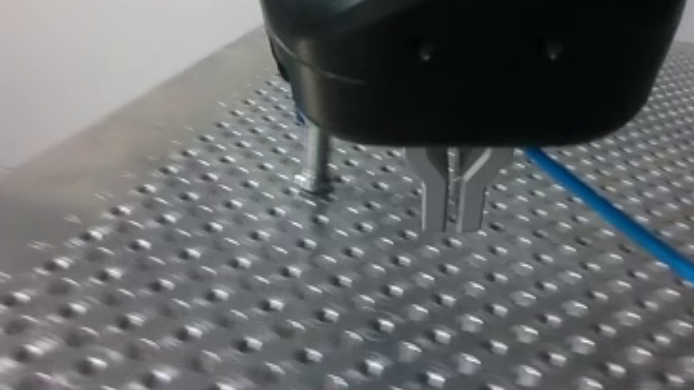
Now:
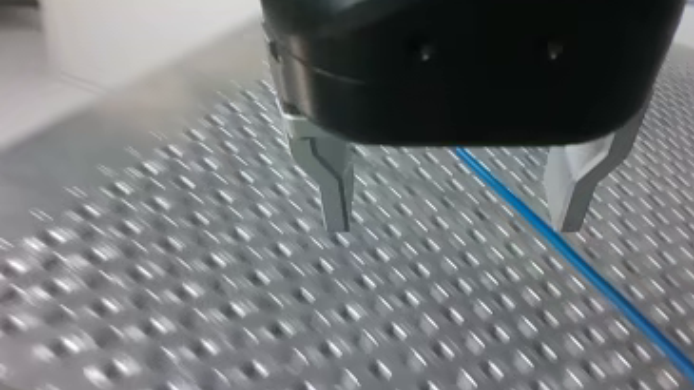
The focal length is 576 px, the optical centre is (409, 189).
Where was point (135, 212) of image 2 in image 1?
[113, 256]
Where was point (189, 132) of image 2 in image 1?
[162, 168]
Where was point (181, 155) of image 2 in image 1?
[155, 190]
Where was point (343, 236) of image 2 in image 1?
[356, 247]
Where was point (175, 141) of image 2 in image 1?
[148, 178]
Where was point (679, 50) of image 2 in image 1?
hidden
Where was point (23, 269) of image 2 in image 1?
out of view
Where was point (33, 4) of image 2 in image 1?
out of view
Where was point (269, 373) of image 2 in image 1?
out of view
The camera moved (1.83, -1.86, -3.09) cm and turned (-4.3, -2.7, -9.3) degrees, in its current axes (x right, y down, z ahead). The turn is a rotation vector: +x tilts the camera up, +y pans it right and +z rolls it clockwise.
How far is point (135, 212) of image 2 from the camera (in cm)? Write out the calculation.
In image 1: (113, 256)
Lens distortion: small
With the camera's turn undone = (113, 256) rotated by (4.3, 2.7, 9.3) degrees = (144, 166)
Disparity in y = 166 − 212 = -46 px
Pixels from centre = 166 − 189 = -23 px
Depth = (focal length × move down − pixels from centre × move ahead) ÷ disparity = (576 × (-1.86) − (-23) × (-3.09)) ÷ (-46) = (-1071.36 − 71.07) ÷ (-46) = -1142.43 ÷ (-46) = 24.8 cm
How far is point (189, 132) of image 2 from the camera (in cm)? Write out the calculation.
In image 1: (162, 168)
Lens distortion: small
With the camera's turn undone = (162, 168) rotated by (4.3, 2.7, 9.3) degrees = (202, 88)
Disparity in y = 88 − 132 = -44 px
Pixels from centre = 88 − 189 = -101 px
Depth = (focal length × move down − pixels from centre × move ahead) ÷ disparity = (576 × (-1.86) − (-101) × (-3.09)) ÷ (-44) = (-1071.36 − 312.09) ÷ (-44) = -1383.45 ÷ (-44) = 31.4 cm
